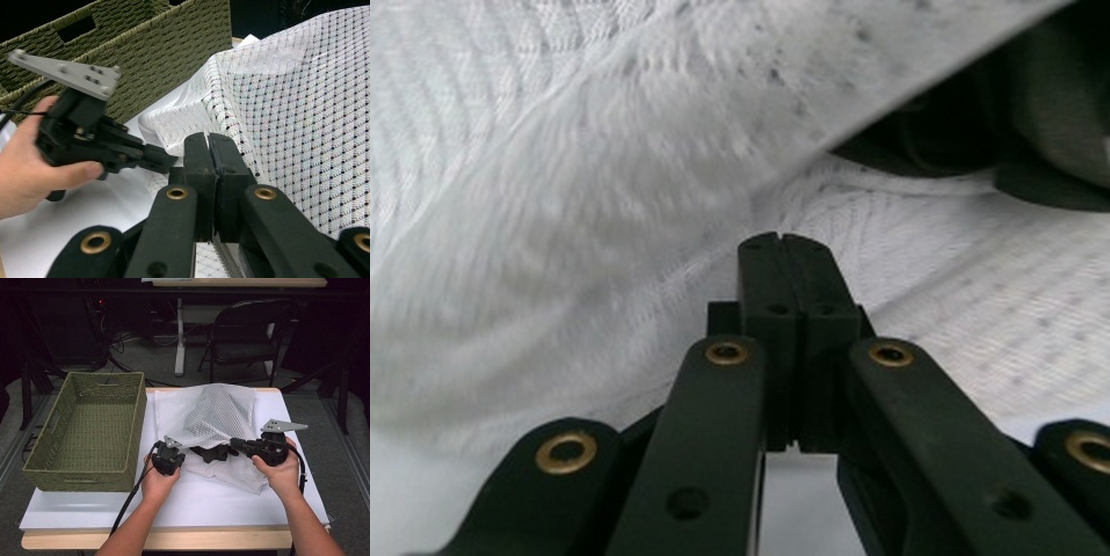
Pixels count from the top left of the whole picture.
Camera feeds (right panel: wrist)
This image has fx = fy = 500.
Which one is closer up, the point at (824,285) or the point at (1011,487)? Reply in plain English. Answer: The point at (1011,487), by the look of it.
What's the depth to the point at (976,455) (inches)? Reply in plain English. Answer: I'd say 2.2 inches.
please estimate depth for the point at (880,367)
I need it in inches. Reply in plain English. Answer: That's 2.9 inches.
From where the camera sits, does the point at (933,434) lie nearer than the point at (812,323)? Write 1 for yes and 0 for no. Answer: 1
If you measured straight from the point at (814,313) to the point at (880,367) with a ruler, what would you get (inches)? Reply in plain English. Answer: Looks like 0.6 inches.
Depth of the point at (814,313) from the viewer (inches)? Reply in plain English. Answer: Estimated at 3.3 inches.
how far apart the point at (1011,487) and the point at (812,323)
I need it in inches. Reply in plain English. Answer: They're about 1.5 inches apart.
